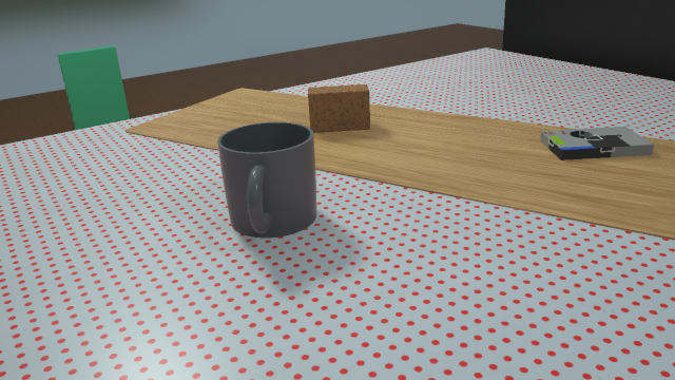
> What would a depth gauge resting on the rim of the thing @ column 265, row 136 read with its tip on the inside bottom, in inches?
2.5
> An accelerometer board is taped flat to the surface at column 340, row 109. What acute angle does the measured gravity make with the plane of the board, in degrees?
0
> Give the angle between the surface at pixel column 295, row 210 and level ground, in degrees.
87
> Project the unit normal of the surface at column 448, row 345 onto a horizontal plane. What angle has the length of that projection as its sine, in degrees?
0
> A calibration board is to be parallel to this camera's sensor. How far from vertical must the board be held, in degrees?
24
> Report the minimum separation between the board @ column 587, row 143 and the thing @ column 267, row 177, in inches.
9.6
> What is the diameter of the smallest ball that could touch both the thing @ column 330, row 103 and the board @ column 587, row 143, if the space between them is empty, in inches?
7.2
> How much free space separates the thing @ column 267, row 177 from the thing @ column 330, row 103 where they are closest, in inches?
6.7
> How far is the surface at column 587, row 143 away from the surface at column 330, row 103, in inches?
10.5
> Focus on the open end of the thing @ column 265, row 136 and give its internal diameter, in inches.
2.7
